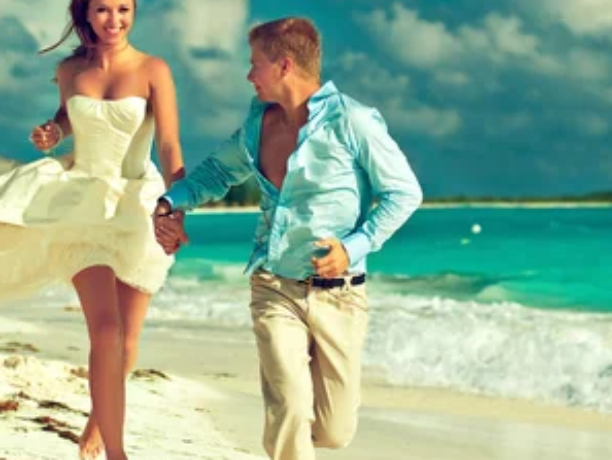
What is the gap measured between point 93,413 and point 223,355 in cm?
955

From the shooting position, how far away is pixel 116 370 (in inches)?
265

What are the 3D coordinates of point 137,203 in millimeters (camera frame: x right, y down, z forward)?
(-815, -129, 6711)

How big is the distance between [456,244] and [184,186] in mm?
56869

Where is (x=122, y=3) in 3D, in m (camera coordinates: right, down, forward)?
(-0.89, -1.09, 6.73)

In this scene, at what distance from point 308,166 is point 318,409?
104 centimetres

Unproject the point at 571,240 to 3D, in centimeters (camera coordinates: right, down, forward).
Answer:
(1167, 45, 6122)

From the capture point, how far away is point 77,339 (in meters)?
17.1

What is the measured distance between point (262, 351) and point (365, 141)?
0.96 m

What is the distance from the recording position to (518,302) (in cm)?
3000

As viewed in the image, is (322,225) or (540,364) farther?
(540,364)

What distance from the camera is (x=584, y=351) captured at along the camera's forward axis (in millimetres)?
16103

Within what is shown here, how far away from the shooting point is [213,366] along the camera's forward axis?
15411 mm

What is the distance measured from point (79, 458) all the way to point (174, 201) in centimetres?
208

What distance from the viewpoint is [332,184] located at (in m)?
5.72

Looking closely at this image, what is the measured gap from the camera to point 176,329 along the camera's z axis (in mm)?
20374

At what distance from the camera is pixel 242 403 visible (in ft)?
40.2

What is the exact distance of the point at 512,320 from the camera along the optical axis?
2184 cm

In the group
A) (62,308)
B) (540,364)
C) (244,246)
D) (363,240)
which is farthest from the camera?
(244,246)

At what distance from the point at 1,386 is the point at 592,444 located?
4675 millimetres

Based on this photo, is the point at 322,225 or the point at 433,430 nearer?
the point at 322,225

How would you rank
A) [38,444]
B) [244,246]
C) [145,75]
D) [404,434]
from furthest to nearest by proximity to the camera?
[244,246] → [404,434] → [38,444] → [145,75]

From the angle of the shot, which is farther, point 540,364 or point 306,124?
point 540,364
